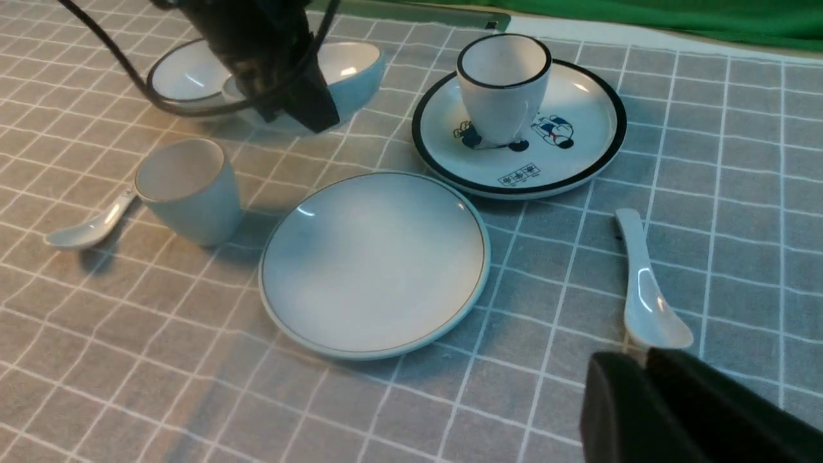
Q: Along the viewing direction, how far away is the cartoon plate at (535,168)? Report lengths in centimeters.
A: Maybe 51.6 cm.
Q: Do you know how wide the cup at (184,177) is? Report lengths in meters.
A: Just about 0.067 m.
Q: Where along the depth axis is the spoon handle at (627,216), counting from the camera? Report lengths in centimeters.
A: Close to 47.1 cm.
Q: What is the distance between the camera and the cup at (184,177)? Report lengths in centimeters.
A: Approximately 48.1 cm.
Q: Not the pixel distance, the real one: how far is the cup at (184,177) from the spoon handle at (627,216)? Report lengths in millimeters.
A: I'd say 362 mm.
